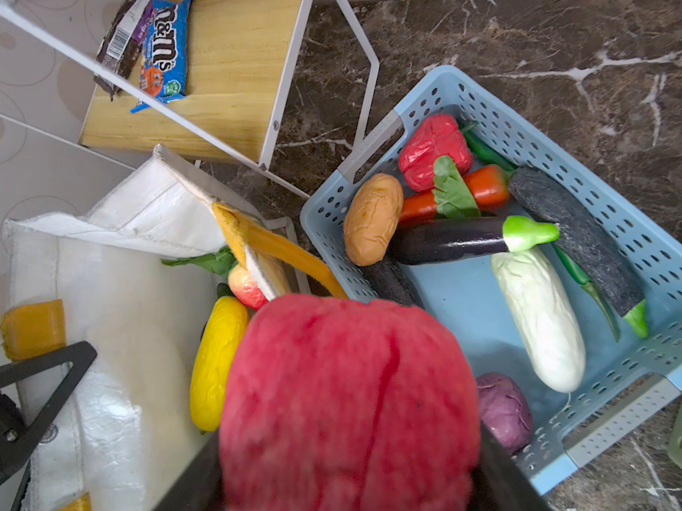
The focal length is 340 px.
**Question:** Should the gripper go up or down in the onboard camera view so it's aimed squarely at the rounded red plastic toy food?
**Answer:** Up.

